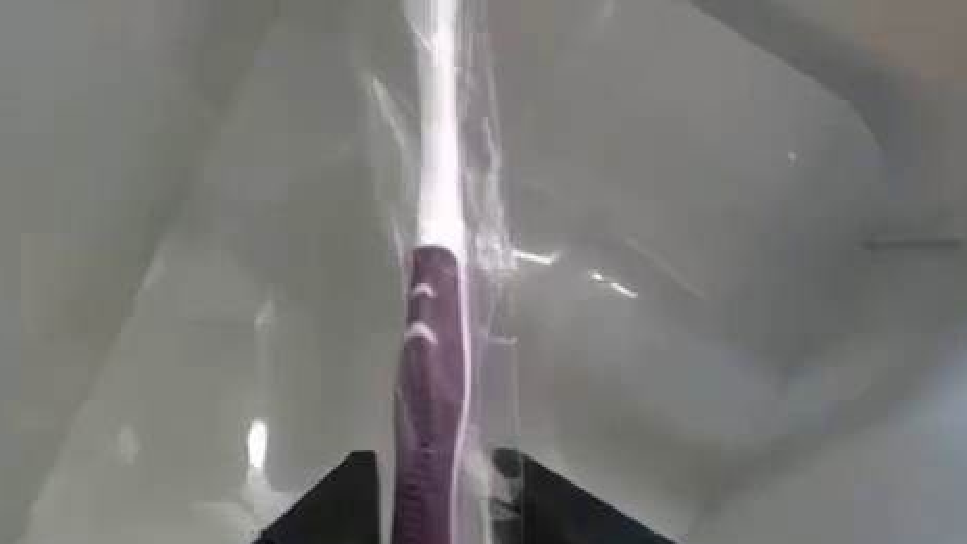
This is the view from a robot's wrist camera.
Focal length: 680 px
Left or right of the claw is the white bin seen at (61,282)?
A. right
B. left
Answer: B
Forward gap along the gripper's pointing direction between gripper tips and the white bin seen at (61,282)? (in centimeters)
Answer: 0.8 centimeters
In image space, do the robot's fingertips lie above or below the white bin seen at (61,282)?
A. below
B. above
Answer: A
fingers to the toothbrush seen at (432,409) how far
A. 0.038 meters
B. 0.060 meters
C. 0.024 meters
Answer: C
